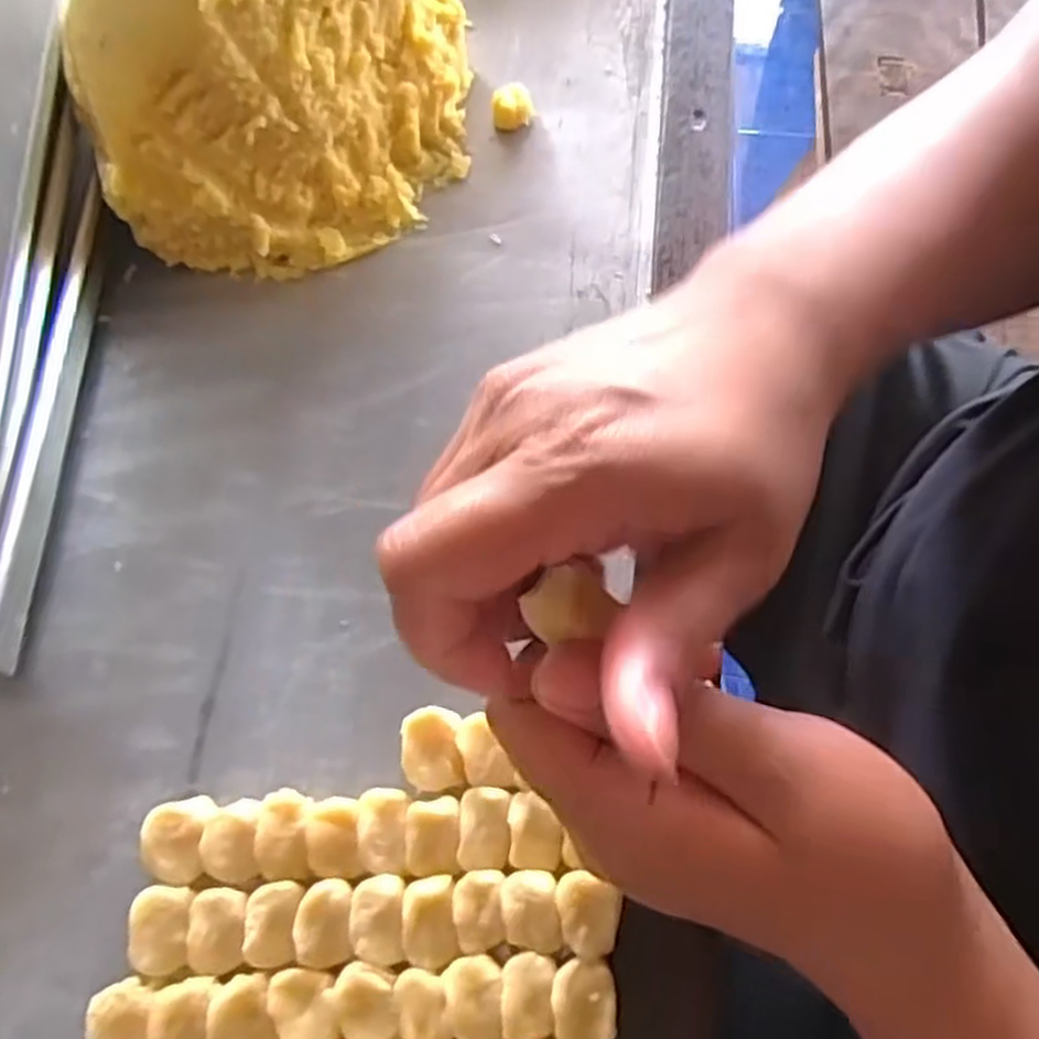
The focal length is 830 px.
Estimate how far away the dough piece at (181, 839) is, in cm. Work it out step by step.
Endpoints: (180, 800), (180, 887)
Physical size: about 2.9 cm
Size in pixels = 887 - 800 = 87 px
Depth = focal length * physical size / size in pixels = 830 * 2.9 / 87 = 27.7 cm
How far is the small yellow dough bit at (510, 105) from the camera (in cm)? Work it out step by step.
Endpoints: (512, 82), (512, 133)
Physical size: about 2.6 cm
Size in pixels = 133 - 82 = 51 px
Depth = focal length * physical size / size in pixels = 830 * 2.6 / 51 = 42.3 cm
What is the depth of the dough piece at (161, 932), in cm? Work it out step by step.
Endpoints: (164, 885), (152, 979)
Physical size: about 3.1 cm
Size in pixels = sqrt((164 - 152)^2 + (979 - 885)^2) = 95 px
Depth = focal length * physical size / size in pixels = 830 * 3.1 / 95 = 27.1 cm
